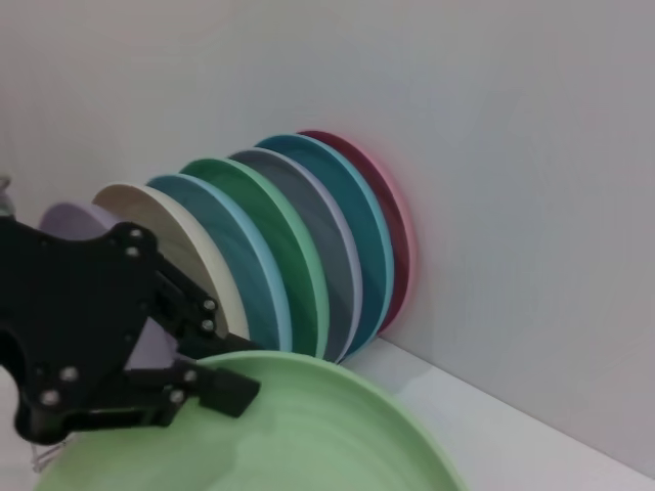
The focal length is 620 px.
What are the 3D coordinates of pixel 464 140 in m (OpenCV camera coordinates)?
(0.091, -0.075, 0.437)

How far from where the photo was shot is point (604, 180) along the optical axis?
0.379 m

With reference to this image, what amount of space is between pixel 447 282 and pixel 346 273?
0.342 ft

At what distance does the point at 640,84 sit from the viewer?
1.137 ft

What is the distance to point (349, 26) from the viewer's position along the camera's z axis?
0.470 meters

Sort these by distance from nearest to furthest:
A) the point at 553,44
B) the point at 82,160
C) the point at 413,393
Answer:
the point at 553,44 → the point at 413,393 → the point at 82,160

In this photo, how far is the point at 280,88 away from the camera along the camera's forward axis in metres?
0.548

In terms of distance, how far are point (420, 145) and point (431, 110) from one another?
29 millimetres

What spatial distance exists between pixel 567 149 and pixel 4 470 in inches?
17.62

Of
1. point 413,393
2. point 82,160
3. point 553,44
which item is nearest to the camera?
point 553,44

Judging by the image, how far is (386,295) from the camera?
0.457m

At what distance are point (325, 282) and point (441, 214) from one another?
115mm

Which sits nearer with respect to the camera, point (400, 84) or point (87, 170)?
point (400, 84)

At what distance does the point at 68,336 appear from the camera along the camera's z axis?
0.217 m

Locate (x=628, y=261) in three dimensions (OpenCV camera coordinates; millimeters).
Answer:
(182, 9, 387)

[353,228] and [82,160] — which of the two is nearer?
[353,228]

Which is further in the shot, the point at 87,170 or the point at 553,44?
the point at 87,170

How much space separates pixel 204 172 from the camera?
1.473 ft

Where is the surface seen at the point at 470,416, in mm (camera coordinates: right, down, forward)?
(106, 132, 485)

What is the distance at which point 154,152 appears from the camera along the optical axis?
0.740m

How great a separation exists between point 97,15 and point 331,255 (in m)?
0.467

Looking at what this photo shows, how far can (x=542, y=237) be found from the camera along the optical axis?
0.422m

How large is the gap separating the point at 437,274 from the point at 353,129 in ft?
0.447
